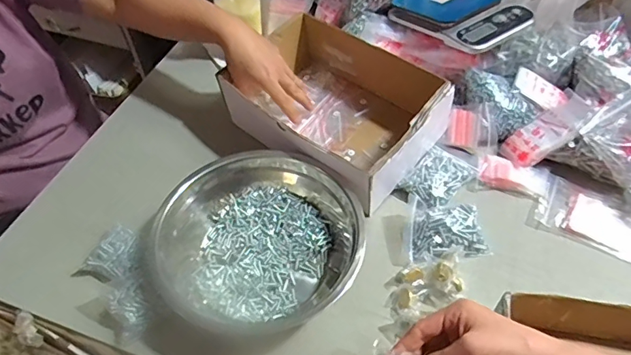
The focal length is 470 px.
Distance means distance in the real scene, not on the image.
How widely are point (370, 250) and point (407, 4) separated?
41.2 centimetres

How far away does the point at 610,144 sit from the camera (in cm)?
61.9

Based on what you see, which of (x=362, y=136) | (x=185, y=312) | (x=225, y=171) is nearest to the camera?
(x=185, y=312)

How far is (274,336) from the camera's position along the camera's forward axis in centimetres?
54.1

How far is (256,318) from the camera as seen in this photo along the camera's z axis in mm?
543

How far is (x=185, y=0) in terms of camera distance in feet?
2.263

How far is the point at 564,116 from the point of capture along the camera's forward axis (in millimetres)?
668

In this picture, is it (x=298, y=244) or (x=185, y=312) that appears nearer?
(x=185, y=312)

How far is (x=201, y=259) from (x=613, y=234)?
54.3 cm

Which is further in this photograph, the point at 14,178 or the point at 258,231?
the point at 14,178

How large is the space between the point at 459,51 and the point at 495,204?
230mm

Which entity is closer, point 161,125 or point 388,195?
point 388,195

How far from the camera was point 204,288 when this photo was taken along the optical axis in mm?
571

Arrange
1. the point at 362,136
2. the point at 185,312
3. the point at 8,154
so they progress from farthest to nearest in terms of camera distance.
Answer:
the point at 8,154, the point at 362,136, the point at 185,312

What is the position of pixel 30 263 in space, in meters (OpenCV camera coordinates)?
(-0.367, 0.110, 0.613)

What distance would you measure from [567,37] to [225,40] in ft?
1.675

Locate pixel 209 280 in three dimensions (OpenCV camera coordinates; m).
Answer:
(-0.130, 0.126, 0.577)

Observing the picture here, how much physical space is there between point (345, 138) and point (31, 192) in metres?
0.597

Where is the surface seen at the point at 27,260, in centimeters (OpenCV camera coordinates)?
(-37.2, 10.7, 61.3)

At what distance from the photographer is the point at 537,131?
0.680 meters

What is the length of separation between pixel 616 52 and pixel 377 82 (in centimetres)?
35.2

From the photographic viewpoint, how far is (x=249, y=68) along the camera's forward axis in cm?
67.9

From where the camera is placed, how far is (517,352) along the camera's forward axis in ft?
1.318
